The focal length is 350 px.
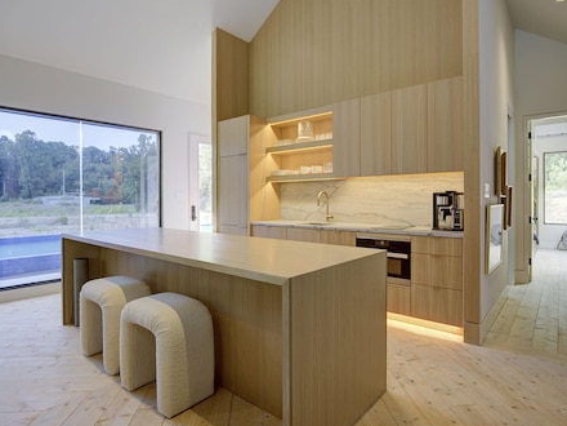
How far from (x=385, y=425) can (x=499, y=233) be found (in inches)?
97.7

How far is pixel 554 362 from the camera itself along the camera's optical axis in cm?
243

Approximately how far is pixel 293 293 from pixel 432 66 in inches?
120

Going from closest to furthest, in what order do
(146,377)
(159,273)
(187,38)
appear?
(146,377), (159,273), (187,38)

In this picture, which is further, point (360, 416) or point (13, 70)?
point (13, 70)

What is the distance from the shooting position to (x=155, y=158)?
228 inches

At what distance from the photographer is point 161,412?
76.7 inches

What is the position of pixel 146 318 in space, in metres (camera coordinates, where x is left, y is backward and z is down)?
(0.73, -1.97, 0.56)

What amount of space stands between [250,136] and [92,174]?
246 cm

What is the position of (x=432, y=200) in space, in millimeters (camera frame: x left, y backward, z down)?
(-1494, -3424, -126)

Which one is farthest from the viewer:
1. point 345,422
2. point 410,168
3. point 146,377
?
point 410,168

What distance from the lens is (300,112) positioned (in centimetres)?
424

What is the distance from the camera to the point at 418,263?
10.0 ft

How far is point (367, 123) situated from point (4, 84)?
13.3 feet

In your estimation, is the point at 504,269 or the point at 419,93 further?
the point at 504,269

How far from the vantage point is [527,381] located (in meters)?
2.18

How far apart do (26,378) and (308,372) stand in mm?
2043

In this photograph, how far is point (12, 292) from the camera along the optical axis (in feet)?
14.0

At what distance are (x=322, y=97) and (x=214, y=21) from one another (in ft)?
6.11

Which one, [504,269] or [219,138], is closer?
[504,269]

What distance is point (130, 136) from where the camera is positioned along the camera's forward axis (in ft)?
18.2

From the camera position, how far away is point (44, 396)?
2.19 m

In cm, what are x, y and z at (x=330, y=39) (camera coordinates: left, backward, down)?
(-59, -423, -213)
